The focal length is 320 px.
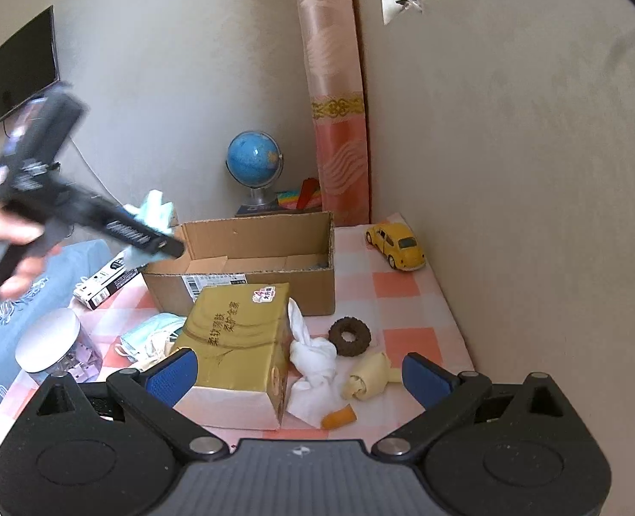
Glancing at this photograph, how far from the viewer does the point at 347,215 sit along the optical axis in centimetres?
94.5

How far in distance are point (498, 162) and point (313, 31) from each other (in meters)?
0.70

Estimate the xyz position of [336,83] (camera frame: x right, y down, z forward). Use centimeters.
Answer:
(5.5, -46.2, 75.2)

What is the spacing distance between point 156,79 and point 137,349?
1.24 meters

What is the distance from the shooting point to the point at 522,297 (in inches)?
7.81

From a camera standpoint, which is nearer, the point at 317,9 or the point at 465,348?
the point at 465,348

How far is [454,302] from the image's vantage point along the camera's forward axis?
1.098ft

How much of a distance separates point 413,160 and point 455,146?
16.2 centimetres

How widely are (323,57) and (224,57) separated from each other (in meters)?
0.56

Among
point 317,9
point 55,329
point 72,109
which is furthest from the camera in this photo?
point 317,9

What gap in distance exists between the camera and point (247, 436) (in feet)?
0.75

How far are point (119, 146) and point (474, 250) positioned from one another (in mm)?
1460

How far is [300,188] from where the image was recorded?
126.7cm

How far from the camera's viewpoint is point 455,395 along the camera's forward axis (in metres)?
0.07

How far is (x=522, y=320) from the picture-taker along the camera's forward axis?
0.20 m

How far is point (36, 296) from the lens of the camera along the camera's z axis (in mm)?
598

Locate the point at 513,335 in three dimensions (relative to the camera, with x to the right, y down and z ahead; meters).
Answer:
(0.153, 0.057, 0.208)

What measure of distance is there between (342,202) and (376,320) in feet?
2.06

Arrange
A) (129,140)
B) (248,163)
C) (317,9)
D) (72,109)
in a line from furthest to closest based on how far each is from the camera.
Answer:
1. (129,140)
2. (248,163)
3. (317,9)
4. (72,109)

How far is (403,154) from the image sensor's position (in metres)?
0.52

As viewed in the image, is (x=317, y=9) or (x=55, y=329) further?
(x=317, y=9)

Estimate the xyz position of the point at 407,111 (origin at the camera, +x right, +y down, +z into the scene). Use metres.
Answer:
(0.143, -0.233, 0.454)

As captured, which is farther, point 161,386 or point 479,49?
point 479,49
